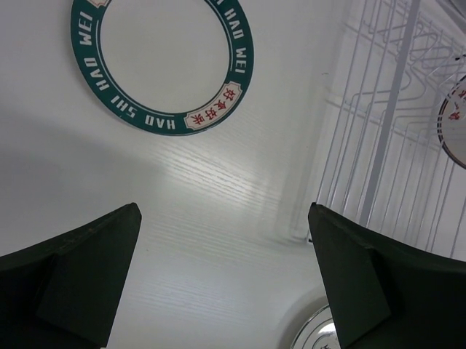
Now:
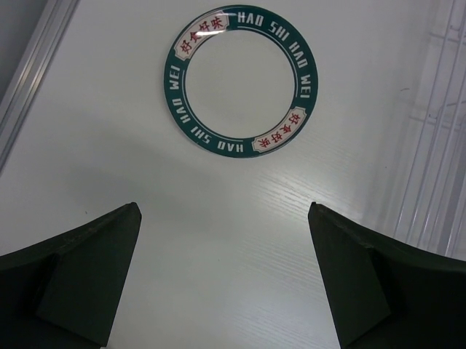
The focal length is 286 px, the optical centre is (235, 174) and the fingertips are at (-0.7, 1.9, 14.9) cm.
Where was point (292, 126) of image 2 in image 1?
[227, 102]
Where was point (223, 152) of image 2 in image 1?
[151, 128]
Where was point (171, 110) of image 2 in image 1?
[83, 73]
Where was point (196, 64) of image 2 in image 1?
[114, 14]
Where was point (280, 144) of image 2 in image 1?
[215, 121]
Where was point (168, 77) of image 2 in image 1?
[77, 27]
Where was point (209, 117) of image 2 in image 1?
[133, 86]
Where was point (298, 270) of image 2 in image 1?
[230, 250]
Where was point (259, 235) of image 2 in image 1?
[191, 218]
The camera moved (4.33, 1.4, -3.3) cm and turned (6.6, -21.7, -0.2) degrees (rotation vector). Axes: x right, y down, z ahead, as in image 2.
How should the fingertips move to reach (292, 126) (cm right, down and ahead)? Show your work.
Same point in image 1: (227, 102)
Lens distortion: small
Without the rotation = (227, 102) rotated by (-6.6, 21.7, 0.2) degrees = (339, 133)
Parallax in x = 339 - 292 = 47 px
Pixels from centre = 339 - 235 = 104 px
Depth = (focal length × move right - pixels from centre × move ahead) / parallax = (286 × 4.33 - 104 × (-3.3)) / 47 = (1238.38 - (-343.2)) / 47 = 1581.58 / 47 = 33.7 cm
Right of the camera = (x - centre x) × depth / focal length = (292 - 235) × 33.7 / 286 = 6.7 cm
Down from the camera = (y - centre y) × depth / focal length = (126 - 174) × 33.7 / 286 = -5.7 cm
From the fingertips = (right, down, depth) - fingertips = (6.7, -5.7, 33.7) - (-0.7, 1.9, 14.9) = (7.4, -7.6, 18.8) cm
Would the fingertips close on that exact spot? no
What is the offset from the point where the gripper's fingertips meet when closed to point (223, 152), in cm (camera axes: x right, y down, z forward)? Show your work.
Same point in image 1: (151, 128)
Lens distortion: small
Without the rotation = (151, 128) rotated by (-6.6, 21.7, 0.2) degrees = (262, 163)
Parallax in x = 262 - 223 = 39 px
Pixels from centre = 262 - 235 = 27 px
Depth = (focal length × move right - pixels from centre × move ahead) / parallax = (286 × 4.33 - 27 × (-3.3)) / 39 = (1238.38 - (-89.1)) / 39 = 1327.48 / 39 = 34.0 cm
Right of the camera = (x - centre x) × depth / focal length = (223 - 235) × 34.0 / 286 = -1.4 cm
Down from the camera = (y - centre y) × depth / focal length = (152 - 174) × 34.0 / 286 = -2.6 cm
From the fingertips = (right, down, depth) - fingertips = (-1.4, -2.6, 34.0) - (-0.7, 1.9, 14.9) = (-0.7, -4.5, 19.1) cm
Would the fingertips close on that exact spot? no
